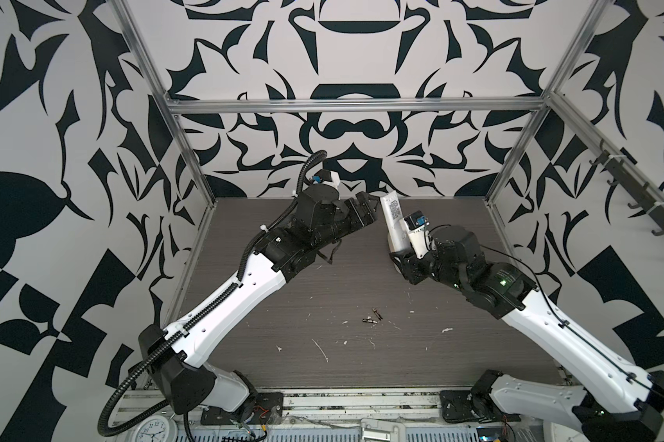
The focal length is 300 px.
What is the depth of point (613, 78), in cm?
72.9
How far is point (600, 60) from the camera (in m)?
0.771
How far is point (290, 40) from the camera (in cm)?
82.0
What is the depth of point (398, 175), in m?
1.198
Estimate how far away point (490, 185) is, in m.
1.229
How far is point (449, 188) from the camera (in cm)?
124.7
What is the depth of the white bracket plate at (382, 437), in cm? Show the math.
Edge pixels: (359, 437), (406, 437)
Actual size ~ 11.2 cm
Size in pixels = 406 - 359 = 47 px
Depth = focal length * actual size / size in pixels = 300 * 11.2 / 47 = 71.5 cm
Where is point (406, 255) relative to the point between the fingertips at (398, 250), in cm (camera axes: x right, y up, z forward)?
-0.3, -0.3, -9.1
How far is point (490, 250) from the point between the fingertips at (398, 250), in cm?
20.0
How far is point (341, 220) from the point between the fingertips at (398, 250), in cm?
20.2
